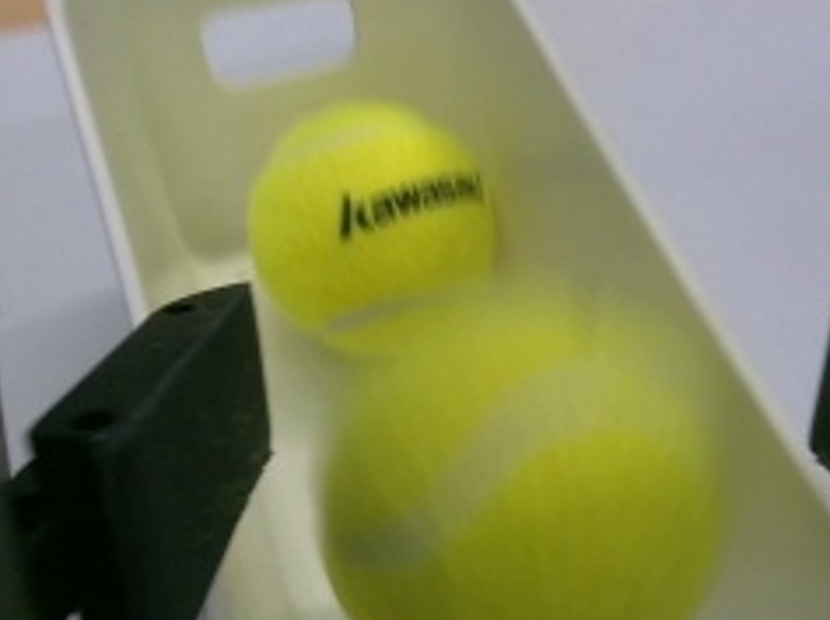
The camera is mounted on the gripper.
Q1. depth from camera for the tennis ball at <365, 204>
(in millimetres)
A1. I'd say 181 millimetres.

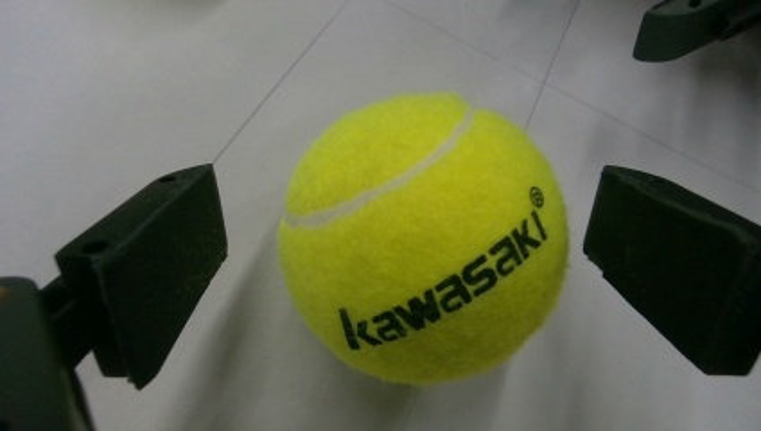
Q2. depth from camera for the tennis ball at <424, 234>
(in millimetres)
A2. I'd say 64 millimetres.

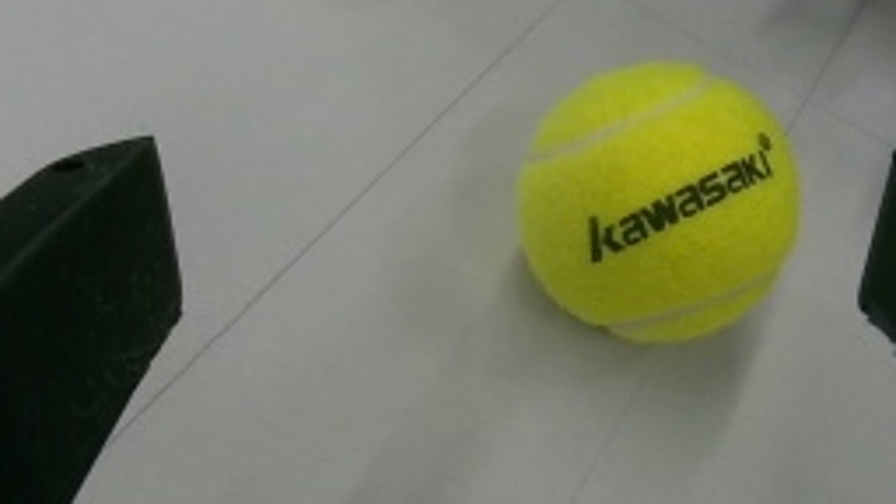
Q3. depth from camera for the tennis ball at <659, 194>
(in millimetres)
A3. I'd say 156 millimetres.

